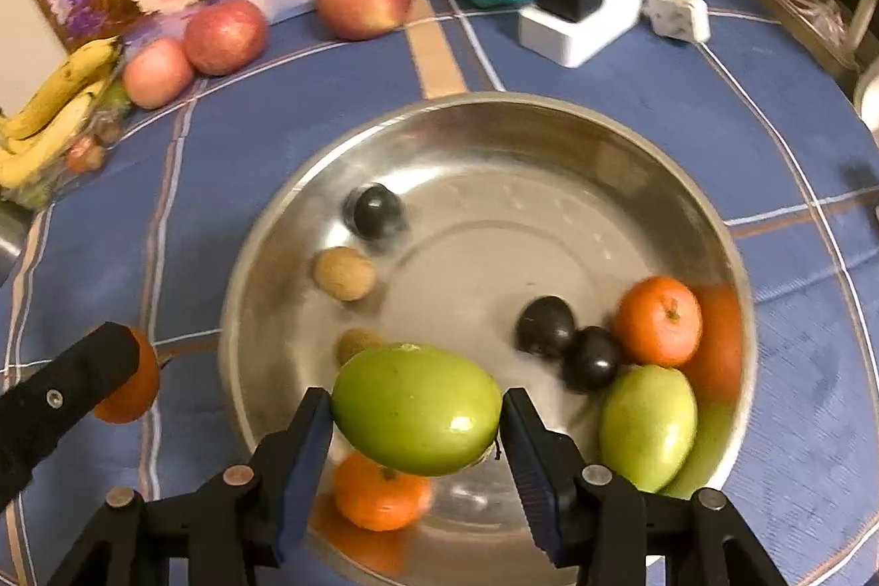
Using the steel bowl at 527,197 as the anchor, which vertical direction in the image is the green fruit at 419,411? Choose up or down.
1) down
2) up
1) down
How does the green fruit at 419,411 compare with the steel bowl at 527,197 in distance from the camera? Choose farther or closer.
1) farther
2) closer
2) closer
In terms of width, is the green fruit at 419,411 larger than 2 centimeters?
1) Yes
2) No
1) Yes
